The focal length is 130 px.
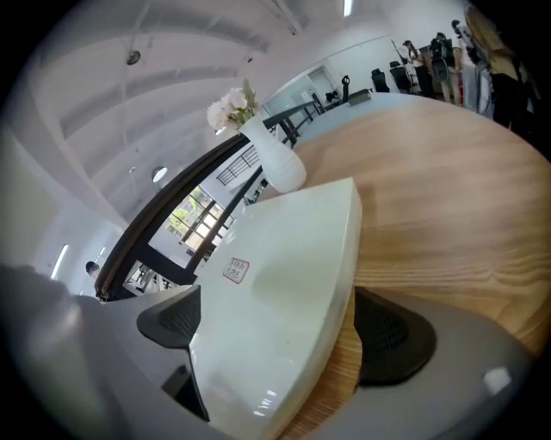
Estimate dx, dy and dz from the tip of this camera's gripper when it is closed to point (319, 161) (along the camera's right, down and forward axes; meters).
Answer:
(0.142, -0.244, 0.264)

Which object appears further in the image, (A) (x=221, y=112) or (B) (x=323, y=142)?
(B) (x=323, y=142)

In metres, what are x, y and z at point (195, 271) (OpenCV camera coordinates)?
(-0.278, 0.171, 0.396)

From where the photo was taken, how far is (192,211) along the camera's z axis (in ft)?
21.909

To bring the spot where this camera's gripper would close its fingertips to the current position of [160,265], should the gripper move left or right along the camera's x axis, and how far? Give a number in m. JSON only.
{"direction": "left", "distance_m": 0.357}

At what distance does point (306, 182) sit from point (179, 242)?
7.472 m

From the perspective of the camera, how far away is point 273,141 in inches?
10.43

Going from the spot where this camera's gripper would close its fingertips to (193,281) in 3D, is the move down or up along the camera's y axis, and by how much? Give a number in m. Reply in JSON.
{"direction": "down", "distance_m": 0.147}

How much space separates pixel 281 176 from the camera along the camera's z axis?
297 millimetres

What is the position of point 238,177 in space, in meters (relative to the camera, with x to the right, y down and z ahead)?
(-2.132, -2.613, 7.120)

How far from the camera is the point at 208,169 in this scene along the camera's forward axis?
473 millimetres

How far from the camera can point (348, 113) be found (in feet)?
2.175

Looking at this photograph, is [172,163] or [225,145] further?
[172,163]

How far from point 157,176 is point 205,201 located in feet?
16.498

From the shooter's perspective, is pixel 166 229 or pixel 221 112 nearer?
pixel 221 112

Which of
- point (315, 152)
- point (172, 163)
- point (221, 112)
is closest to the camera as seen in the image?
point (221, 112)

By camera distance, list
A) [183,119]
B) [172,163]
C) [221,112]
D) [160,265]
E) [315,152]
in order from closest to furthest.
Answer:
[221,112], [160,265], [315,152], [183,119], [172,163]

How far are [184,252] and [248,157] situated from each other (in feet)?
19.077

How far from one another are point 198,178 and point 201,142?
24.343 ft

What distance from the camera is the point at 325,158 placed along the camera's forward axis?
1.181 feet

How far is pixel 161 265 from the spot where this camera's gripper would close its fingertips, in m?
0.427

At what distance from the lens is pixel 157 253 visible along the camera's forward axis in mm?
329

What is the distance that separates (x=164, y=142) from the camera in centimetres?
338.4

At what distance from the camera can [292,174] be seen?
0.294 m

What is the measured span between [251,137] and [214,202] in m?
8.489

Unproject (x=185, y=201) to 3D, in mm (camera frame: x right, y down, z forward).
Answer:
(-5037, -1192, 6382)

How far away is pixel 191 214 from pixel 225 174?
3043 mm
